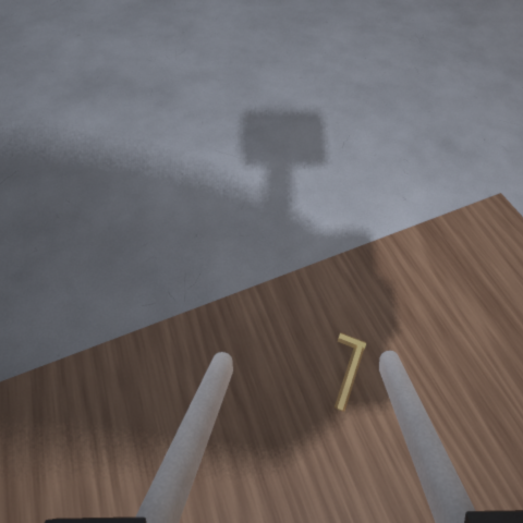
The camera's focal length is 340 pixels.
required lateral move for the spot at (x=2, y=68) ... Left.
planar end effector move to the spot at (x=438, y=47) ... Right: 12.5 cm; up: 18.0 cm.
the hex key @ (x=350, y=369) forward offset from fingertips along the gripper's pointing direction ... 3.2 cm.
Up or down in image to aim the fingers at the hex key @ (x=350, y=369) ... Down.
